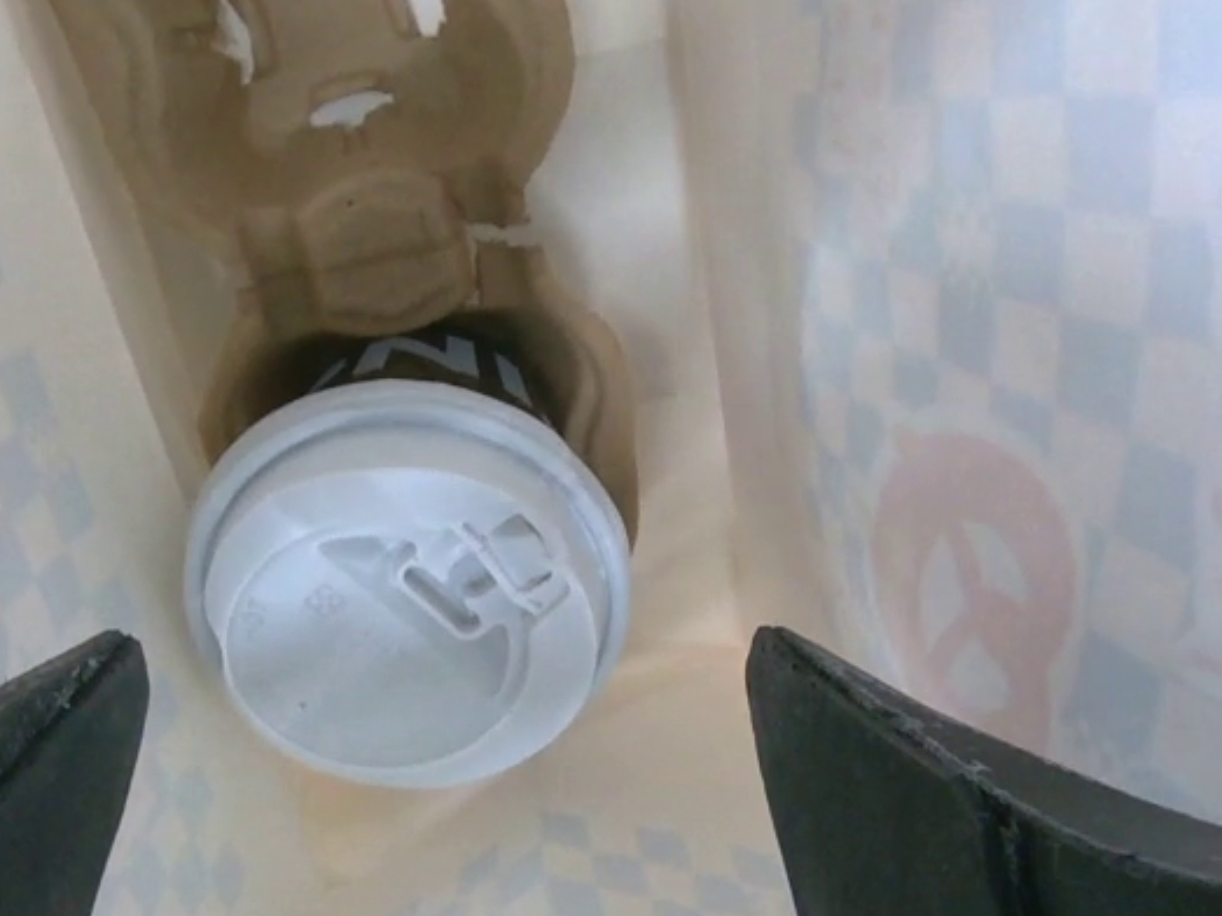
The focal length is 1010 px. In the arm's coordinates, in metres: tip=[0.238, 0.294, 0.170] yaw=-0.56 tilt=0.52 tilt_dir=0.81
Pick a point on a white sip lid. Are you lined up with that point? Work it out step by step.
White sip lid: pixel (407, 568)
Where the gripper would land: (425, 550)
Gap right in the picture ~ -0.003 m
Gap up in the picture ~ -0.004 m
Picture right, in the arm's axes = (cos(yaw), sin(yaw)) = (cos(-0.56), sin(-0.56)) = (0.847, -0.531)
Picture up, in the arm's axes = (-sin(yaw), cos(yaw)) = (0.531, 0.847)
Move = gap right * picture right + gap up * picture up = -0.003 * (0.847, -0.531) + (-0.004) * (0.531, 0.847) = (-0.005, -0.002) m
New position = tip + move = (0.238, 0.294) + (-0.005, -0.002) = (0.233, 0.292) m
Length of the move = sqrt((-0.005)**2 + (-0.002)**2) = 0.005 m
Lined up (within 0.02 m)? 0.005 < 0.02, so yes
